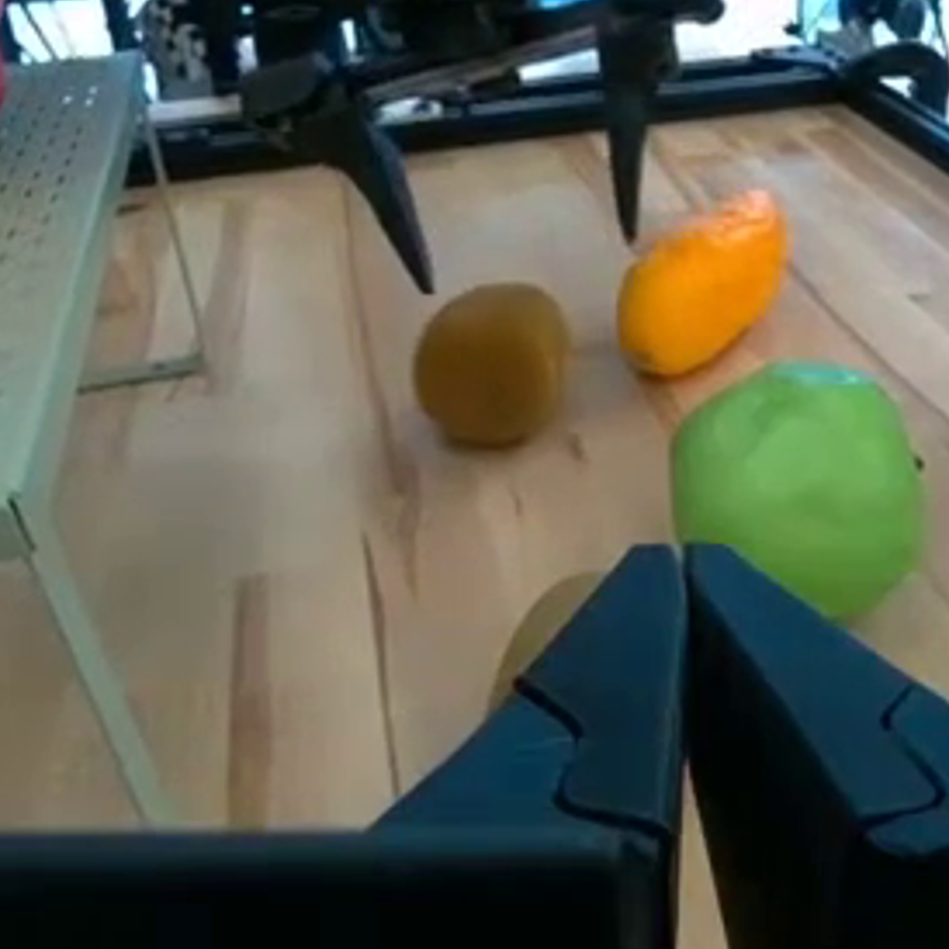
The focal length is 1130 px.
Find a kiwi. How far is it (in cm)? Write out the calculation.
Location: (490, 358)
Edge pixels: (491, 285), (491, 448)
Apparent size = 448 − 285 = 163 px
Actual size ≈ 6.2 cm
Distance = focal length × actual size / apparent size = 1130 × 6.2 / 163 = 43.0 cm
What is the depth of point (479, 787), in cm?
6.2
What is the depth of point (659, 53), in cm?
41.4
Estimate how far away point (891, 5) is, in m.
3.39
